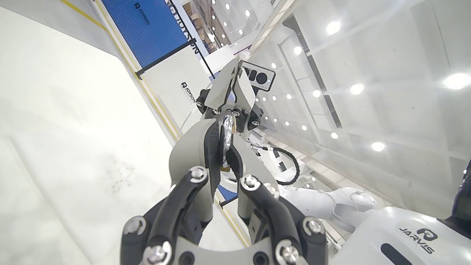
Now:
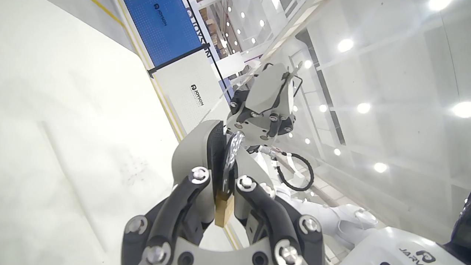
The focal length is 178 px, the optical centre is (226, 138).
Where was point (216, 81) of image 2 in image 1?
[206, 77]
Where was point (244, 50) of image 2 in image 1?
[232, 42]
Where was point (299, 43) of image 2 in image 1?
[287, 30]
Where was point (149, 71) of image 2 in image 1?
[136, 73]
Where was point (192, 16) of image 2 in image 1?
[175, 13]
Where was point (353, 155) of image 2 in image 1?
[350, 137]
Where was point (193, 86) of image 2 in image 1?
[183, 83]
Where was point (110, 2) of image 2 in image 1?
[89, 7]
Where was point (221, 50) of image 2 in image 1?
[209, 44]
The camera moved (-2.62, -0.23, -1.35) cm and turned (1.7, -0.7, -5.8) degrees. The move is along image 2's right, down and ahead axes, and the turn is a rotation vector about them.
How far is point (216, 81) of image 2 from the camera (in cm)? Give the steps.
In image 1: (206, 77)
Lens distortion: small
Without the rotation = (206, 77) rotated by (-1.7, 0.7, 5.8) degrees = (214, 81)
Shift in x = 214 − 216 = -2 px, too small to triangulate
Depth ≈ 312.8 cm
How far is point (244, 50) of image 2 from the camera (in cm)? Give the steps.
In image 1: (232, 42)
Lens distortion: small
Without the rotation = (232, 42) rotated by (-1.7, 0.7, 5.8) degrees = (243, 50)
Shift in x = 243 − 244 = -1 px, too small to triangulate
Depth ≈ 913.4 cm
